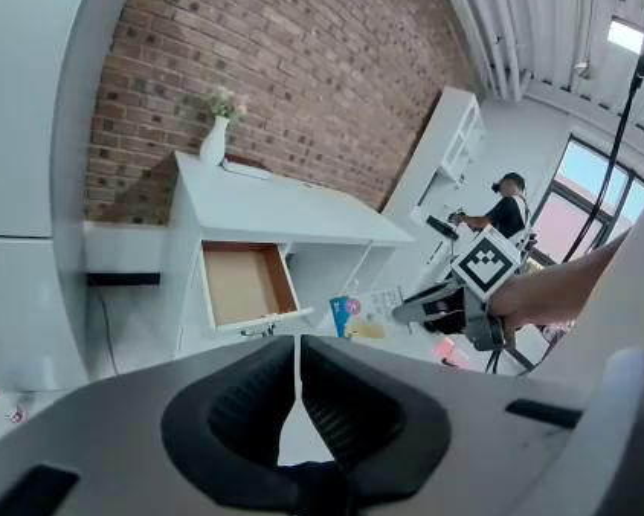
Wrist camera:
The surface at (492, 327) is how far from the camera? 0.9 feet.
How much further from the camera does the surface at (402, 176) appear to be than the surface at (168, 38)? 5.4 feet.
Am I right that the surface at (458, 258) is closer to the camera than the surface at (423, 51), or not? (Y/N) Y.
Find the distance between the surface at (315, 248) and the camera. 4.8 feet.
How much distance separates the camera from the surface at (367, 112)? 4.5 feet.
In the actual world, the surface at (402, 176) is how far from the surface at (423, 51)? 3.8 feet.
